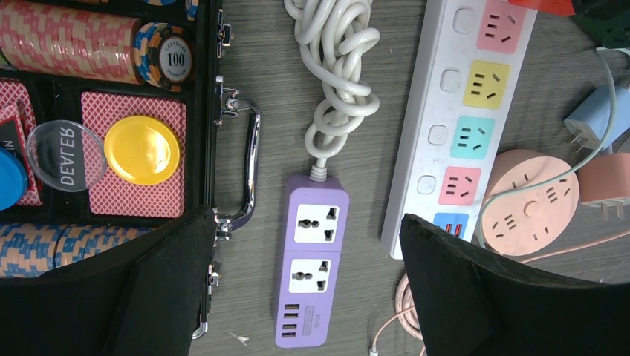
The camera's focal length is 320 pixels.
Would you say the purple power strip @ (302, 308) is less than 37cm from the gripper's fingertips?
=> Yep
